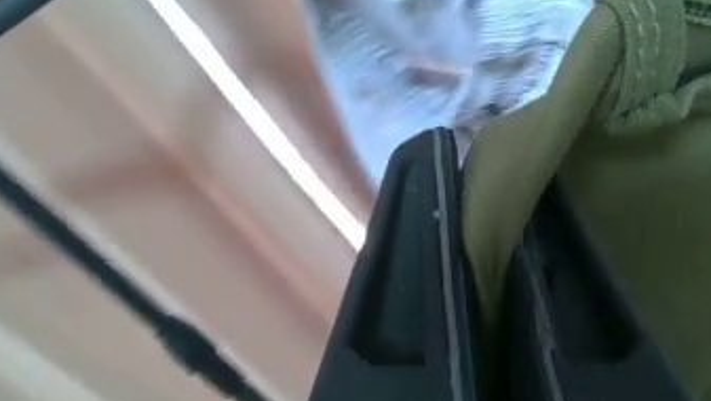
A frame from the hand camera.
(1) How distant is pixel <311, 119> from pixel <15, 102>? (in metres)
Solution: 0.278 metres.
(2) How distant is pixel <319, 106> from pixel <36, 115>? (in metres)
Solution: 0.270 metres.
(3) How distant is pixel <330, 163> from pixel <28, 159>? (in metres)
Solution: 0.299 metres.
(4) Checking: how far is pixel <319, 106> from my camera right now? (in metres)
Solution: 0.739 metres.
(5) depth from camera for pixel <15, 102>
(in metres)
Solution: 0.643 metres.
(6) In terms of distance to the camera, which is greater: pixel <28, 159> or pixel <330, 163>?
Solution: Pixel <330, 163>.
